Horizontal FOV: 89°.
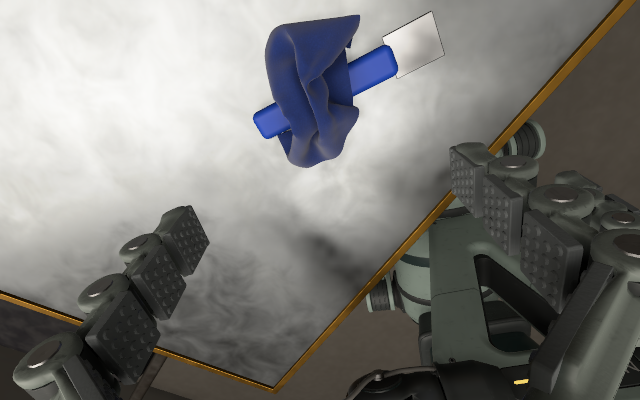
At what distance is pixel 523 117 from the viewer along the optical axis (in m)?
0.38

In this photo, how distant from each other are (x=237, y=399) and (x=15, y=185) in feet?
6.43

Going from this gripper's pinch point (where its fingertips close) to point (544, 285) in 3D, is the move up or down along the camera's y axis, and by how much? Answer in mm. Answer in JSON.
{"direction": "down", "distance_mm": 24}

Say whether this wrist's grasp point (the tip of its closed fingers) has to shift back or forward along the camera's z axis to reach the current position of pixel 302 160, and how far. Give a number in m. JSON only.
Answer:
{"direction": "forward", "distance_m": 0.234}

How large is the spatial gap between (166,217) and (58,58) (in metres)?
0.34

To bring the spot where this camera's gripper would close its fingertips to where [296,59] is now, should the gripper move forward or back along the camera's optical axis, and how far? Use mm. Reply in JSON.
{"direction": "forward", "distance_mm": 162}

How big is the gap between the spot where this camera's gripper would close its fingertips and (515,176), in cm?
7.7

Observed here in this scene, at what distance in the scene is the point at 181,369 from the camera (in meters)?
1.82

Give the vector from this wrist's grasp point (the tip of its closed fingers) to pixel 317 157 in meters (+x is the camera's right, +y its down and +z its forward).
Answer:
(-0.003, -0.050, 0.245)

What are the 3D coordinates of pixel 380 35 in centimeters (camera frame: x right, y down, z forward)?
(6.4, -17.4, 34.6)

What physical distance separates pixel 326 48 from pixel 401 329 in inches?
64.88

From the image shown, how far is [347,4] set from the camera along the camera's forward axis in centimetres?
33.3

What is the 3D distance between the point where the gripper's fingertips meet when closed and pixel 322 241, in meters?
0.33

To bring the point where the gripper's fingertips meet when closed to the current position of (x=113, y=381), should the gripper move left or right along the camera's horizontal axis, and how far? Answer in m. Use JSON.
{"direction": "left", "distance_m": 0.061}

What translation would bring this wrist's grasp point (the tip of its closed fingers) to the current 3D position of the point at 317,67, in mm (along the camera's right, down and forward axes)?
(-3, -124, 158)

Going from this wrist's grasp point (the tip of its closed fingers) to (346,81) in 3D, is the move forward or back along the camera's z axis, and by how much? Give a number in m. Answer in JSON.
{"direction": "forward", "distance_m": 0.198}

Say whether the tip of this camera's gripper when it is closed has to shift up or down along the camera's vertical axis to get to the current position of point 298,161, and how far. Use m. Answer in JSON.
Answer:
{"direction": "up", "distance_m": 0.044}

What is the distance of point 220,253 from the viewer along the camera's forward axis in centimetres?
48.0

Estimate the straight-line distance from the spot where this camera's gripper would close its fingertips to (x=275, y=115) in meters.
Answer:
0.24

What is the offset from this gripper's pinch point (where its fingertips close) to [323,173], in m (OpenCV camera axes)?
(0.004, -0.033, 0.271)
